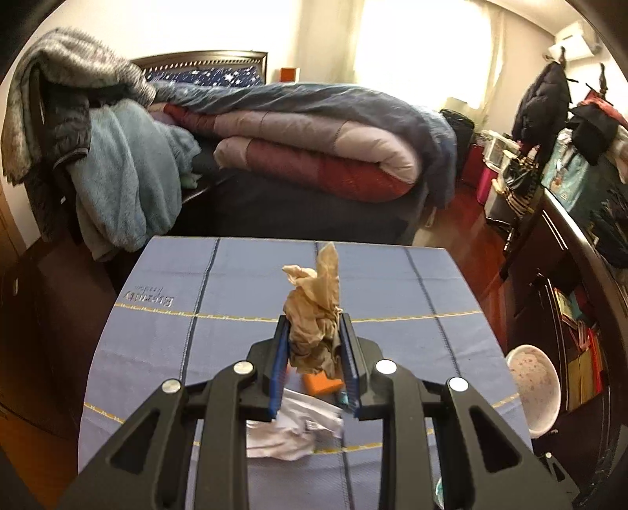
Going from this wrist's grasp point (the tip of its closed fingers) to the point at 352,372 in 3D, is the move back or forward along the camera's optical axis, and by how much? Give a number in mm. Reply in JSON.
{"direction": "back", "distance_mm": 57}

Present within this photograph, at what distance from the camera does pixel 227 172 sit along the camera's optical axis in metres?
0.649

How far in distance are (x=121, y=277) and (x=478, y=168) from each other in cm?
299.1

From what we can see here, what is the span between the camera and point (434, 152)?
402 millimetres

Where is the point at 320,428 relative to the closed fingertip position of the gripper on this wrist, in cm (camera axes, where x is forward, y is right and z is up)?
(3.9, 0.6, -10.9)

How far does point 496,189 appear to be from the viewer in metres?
1.541

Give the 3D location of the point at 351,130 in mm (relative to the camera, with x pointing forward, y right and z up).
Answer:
(441, 75, 267)

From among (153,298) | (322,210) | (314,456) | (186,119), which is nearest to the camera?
(314,456)

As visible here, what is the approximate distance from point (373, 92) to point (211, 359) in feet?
1.889

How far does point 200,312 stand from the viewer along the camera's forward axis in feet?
0.930

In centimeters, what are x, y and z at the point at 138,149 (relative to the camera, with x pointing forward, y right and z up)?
(40.0, -40.6, 25.7)

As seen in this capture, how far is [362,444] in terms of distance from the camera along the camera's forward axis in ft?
0.615

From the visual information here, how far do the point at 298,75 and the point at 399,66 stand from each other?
4.188ft

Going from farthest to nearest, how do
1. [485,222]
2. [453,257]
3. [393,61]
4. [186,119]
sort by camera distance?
[393,61]
[485,222]
[453,257]
[186,119]

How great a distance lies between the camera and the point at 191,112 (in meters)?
0.646

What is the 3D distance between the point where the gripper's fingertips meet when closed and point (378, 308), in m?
0.213

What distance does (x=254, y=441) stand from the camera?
0.552ft

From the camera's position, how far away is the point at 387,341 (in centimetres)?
28.3

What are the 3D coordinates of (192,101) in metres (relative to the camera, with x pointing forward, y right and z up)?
(0.627, -0.425, 0.560)

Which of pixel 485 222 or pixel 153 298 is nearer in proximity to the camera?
pixel 153 298

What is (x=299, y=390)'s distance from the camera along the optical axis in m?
0.229

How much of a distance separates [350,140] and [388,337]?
377 millimetres

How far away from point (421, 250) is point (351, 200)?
190 mm

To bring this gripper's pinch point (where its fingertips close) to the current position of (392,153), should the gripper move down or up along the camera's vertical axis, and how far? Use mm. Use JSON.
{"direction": "up", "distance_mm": 238}

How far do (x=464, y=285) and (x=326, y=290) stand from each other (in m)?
0.379

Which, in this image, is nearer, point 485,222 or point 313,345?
point 313,345

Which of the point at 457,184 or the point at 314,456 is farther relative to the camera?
the point at 457,184
